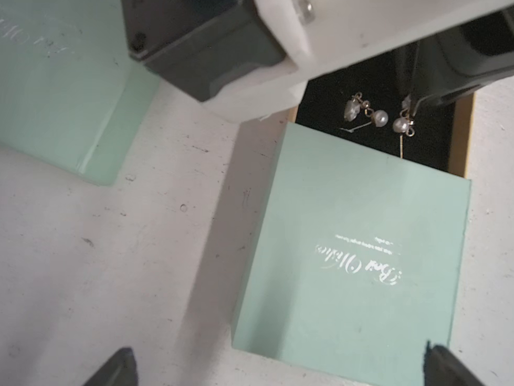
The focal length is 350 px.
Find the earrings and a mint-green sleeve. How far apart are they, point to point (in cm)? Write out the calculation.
Earrings: pixel (359, 104), depth ≈ 19.0 cm
Mint-green sleeve: pixel (353, 254), depth ≈ 15.3 cm
Difference in the image plane ≈ 6.6 cm
Depth difference = 19.0 - 15.3 = 3.7 cm
Distance = sqrt(difference in the image plane^2 + depth difference^2) = sqrt(6.6^2 + 3.7^2) = 7.6 cm
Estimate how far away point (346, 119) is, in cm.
19.0
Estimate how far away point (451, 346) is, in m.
0.184
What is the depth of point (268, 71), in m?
0.090
